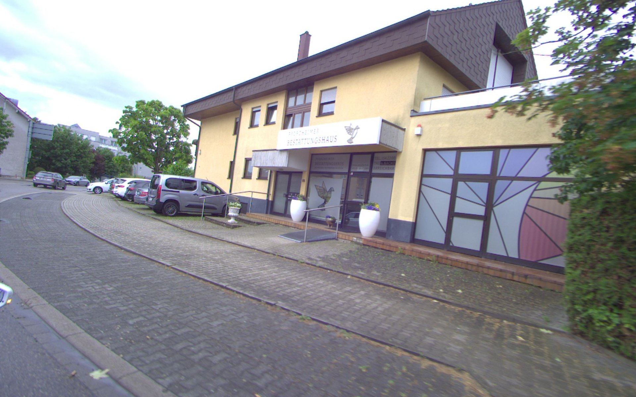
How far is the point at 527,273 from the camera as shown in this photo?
7.55 metres

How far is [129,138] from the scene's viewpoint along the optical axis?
1275 inches

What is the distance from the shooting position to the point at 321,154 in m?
13.9

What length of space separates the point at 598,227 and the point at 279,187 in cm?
1357

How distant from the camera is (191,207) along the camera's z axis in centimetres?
1504

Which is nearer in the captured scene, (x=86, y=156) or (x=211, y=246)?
(x=211, y=246)

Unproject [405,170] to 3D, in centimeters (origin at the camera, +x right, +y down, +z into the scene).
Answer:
(279, -115, 1058)

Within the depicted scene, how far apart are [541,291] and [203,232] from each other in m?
9.26

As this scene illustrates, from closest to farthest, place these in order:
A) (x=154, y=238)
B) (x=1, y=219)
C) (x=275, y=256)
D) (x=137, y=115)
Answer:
(x=275, y=256), (x=154, y=238), (x=1, y=219), (x=137, y=115)

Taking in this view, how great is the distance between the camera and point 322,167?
14.0 metres

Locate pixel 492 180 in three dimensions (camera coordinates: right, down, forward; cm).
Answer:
(462, -70, 872)

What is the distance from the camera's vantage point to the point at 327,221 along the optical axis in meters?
12.5

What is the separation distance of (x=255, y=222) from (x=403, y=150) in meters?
6.23

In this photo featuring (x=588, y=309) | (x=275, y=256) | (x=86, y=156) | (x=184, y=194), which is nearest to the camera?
(x=588, y=309)

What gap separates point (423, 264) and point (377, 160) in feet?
15.4

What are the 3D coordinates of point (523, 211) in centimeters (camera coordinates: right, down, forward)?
(508, 11, 813)

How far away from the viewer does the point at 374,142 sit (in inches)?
386

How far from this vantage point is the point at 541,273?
24.3 feet

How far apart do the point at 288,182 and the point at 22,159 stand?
167 ft

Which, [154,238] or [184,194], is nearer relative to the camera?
[154,238]

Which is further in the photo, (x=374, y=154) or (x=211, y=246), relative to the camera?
(x=374, y=154)

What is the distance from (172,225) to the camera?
11.8 m

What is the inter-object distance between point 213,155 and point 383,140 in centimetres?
1684
